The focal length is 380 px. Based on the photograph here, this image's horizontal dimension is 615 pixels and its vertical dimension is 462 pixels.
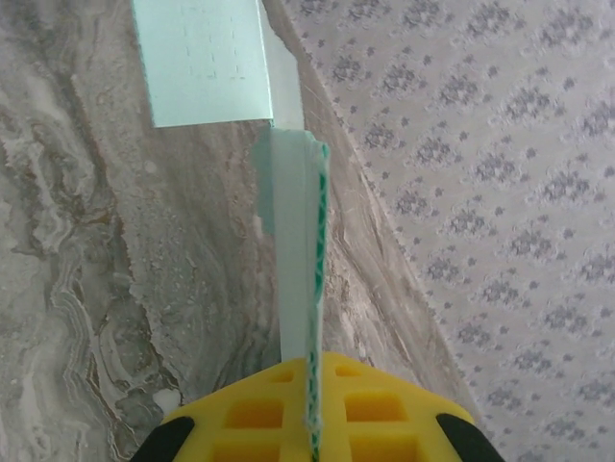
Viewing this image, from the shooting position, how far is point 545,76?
0.45m

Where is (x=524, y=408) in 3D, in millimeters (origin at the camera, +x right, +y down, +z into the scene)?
(339, 278, 584)

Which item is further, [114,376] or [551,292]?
[551,292]

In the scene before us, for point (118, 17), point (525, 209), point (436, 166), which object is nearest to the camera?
point (118, 17)

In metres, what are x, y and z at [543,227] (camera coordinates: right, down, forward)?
(0.315, -0.005, 0.500)

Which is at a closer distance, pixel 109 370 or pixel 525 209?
pixel 109 370

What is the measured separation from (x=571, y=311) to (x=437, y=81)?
0.37 metres

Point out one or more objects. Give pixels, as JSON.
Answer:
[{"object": "pale-blue paper box", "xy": [202, 58]}]

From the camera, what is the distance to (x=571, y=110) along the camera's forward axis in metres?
0.45

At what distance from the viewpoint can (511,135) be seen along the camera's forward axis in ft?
1.60

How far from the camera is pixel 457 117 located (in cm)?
51.7

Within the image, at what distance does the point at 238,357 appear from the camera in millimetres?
305

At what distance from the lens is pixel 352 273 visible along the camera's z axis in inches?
18.26

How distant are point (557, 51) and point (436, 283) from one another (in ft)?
1.15

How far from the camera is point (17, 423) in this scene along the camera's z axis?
0.19m

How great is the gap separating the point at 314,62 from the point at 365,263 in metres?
0.33

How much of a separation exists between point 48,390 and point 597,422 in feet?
2.21

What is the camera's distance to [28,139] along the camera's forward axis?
0.24 m
